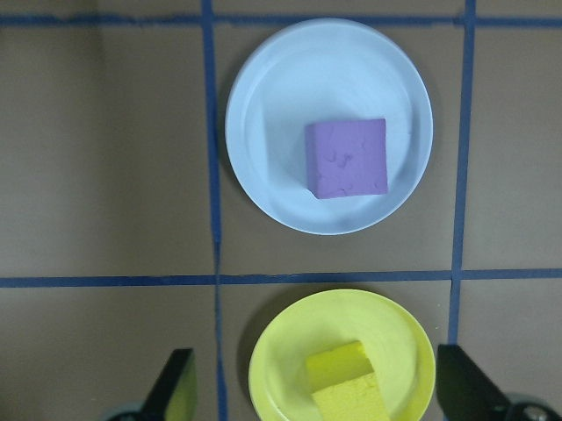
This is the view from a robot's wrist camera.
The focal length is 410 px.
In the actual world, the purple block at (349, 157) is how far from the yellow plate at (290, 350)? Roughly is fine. about 22 cm
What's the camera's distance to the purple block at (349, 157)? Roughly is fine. about 33 cm
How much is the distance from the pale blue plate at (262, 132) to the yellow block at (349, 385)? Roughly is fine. about 25 cm
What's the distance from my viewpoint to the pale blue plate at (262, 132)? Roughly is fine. about 38 cm
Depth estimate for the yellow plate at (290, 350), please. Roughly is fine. about 42 cm
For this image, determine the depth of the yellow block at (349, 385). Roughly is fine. about 37 cm
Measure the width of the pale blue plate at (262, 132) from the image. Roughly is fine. about 20 cm
